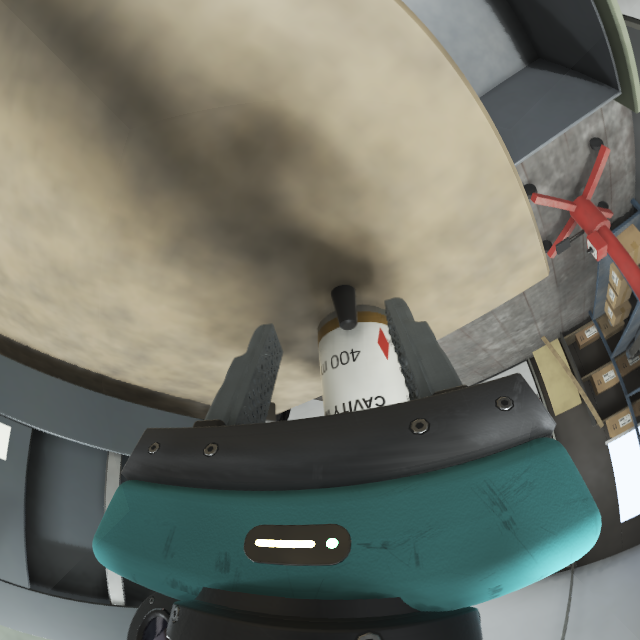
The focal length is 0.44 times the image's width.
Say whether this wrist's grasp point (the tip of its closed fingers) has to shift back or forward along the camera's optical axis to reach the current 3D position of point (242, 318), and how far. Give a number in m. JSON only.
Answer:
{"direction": "forward", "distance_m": 0.066}

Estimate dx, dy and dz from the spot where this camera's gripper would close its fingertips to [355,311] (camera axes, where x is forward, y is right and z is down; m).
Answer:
(0.034, 0.018, -0.010)

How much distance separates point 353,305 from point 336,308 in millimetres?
12

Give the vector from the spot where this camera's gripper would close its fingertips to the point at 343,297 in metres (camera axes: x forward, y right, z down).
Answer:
(0.036, 0.010, -0.019)

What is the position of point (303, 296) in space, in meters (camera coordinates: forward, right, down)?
(0.203, -0.012, -0.017)

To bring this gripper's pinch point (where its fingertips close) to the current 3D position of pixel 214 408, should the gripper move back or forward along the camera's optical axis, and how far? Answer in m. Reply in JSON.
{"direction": "back", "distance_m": 0.056}

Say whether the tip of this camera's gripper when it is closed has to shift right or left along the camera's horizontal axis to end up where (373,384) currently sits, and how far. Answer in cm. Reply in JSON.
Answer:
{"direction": "right", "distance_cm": 2.9}

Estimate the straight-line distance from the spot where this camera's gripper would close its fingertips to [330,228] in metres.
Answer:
0.056

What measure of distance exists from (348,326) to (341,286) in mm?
29

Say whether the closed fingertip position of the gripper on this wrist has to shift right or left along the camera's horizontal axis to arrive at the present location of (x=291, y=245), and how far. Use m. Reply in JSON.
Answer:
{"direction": "left", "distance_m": 0.023}

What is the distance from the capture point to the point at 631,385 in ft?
5.664

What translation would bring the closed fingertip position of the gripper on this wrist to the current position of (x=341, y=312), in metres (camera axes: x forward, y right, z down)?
(0.032, 0.008, -0.009)

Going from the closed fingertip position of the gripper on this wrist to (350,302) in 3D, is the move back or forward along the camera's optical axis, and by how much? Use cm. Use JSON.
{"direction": "forward", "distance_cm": 3.5}

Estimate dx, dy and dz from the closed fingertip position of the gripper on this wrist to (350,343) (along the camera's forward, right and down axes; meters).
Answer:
(0.044, 0.015, 0.013)

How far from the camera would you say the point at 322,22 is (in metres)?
0.064

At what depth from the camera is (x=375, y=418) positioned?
0.199 feet

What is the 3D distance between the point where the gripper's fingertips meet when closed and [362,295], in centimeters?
6.4

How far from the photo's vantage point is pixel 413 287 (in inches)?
8.01

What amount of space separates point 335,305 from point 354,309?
0.014m

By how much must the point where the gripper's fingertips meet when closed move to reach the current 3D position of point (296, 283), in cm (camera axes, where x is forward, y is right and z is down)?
(3.8, -2.2, -2.9)
